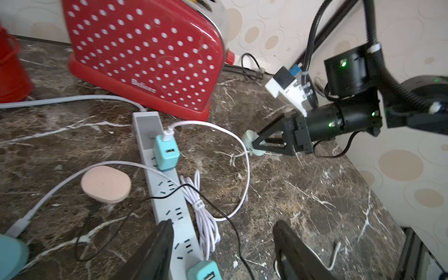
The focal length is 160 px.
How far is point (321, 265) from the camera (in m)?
0.062
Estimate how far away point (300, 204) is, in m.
0.384
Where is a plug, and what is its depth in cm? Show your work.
Position in the image: (167, 154)
Edges: (161, 134), (171, 169)
Size in pixels = sqrt((171 - 161)**2 + (169 - 134)**2) = 36 px
Actual size ~ 5.3 cm
Depth = focal length * actual size / size in pixels = 160 * 5.3 / 36 = 23.6 cm
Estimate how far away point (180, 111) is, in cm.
33.4
